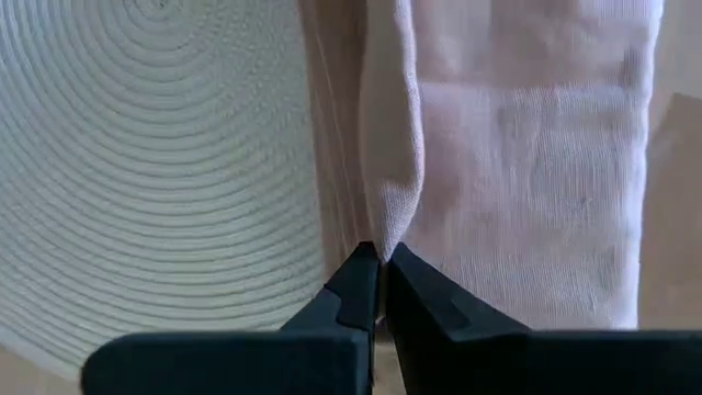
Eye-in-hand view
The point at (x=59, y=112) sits 156 mm from the camera.
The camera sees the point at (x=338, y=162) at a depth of 135 mm.
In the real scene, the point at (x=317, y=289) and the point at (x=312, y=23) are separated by 104 mm, point to point.
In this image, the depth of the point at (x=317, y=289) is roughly 151 mm.
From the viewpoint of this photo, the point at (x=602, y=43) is 119 mm away.
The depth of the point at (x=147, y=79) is 148 mm.
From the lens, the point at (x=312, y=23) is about 131 mm away.
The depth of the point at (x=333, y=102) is 132 mm.
